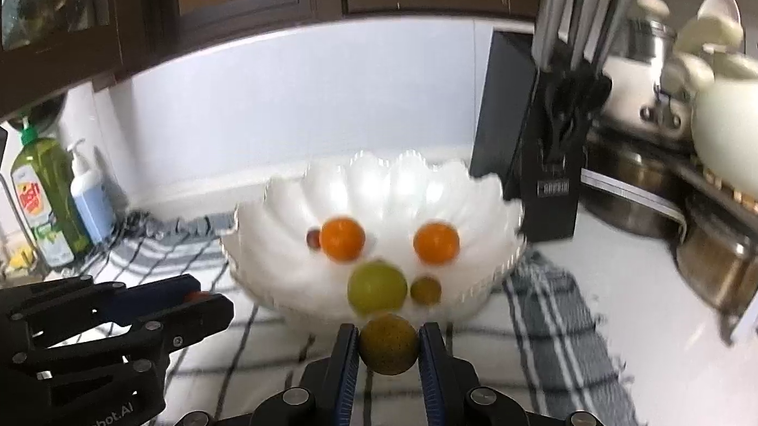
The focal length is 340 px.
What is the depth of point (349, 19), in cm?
40.9
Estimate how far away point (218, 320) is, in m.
0.148
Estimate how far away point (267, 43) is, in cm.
36.6
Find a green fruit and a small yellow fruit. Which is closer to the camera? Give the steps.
Green fruit: at (375, 285), depth ≈ 25.3 cm
Small yellow fruit: at (388, 339), depth ≈ 11.1 cm
Depths: 11.1 < 25.3
Closer: small yellow fruit
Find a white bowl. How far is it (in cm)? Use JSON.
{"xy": [290, 278], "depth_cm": 31.9}
